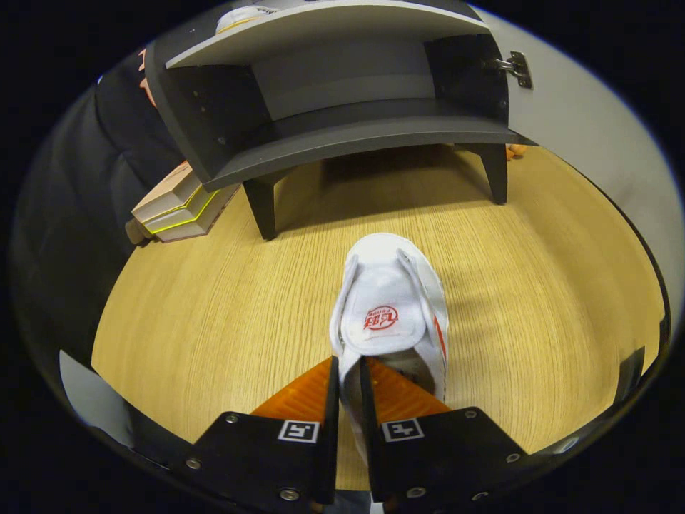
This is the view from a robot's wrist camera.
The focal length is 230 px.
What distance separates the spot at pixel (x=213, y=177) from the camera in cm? 20.8 centimetres
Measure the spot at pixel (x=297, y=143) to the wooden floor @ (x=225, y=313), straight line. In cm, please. 22.9 centimetres
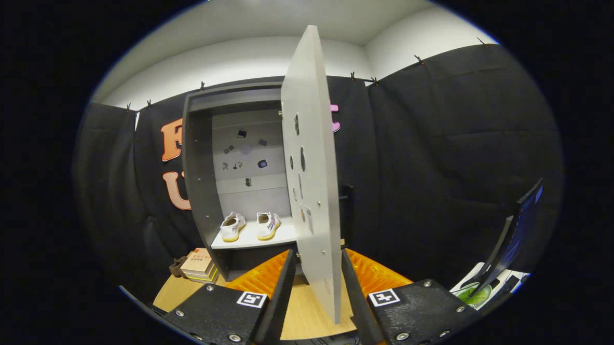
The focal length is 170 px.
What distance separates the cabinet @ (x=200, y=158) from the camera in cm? 56.6 centimetres
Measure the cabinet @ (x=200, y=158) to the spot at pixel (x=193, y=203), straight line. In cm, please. 20.9 centimetres
